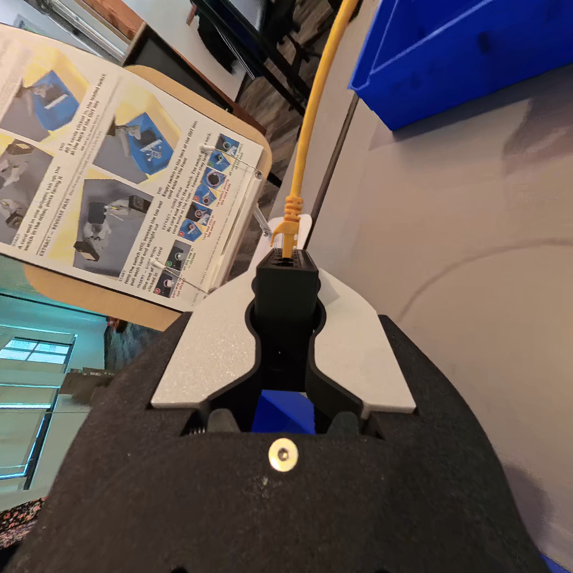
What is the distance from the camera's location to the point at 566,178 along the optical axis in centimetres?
21.2

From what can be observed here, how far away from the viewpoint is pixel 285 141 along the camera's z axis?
7.838 feet

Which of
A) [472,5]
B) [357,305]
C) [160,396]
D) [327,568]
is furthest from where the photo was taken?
[472,5]

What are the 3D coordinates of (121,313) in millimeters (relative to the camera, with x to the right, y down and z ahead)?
(-225, 37, 327)

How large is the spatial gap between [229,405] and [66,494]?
1.37 inches

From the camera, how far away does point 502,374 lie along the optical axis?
20.1 cm

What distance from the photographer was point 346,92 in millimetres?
524

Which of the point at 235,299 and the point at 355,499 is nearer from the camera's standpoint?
the point at 355,499

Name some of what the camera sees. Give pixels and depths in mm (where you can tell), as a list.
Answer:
- blue bin (465, 55): 254 mm
- yellow ethernet cord (310, 122)
- black switch (286, 288): 90 mm
- wooden board (66, 294): 307 mm
- grey table (465, 248): 253 mm

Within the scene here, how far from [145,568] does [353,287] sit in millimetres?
328

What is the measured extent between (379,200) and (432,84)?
0.462 ft

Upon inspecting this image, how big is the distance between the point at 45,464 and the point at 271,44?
4624mm

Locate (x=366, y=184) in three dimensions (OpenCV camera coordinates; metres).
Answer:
(0.130, -0.165, 0.388)

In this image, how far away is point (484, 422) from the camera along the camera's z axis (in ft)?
0.65

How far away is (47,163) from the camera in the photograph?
0.30m

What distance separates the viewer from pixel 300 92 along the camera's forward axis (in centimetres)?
226.8

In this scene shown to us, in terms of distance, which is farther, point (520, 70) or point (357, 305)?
point (520, 70)

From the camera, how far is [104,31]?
3.22 meters
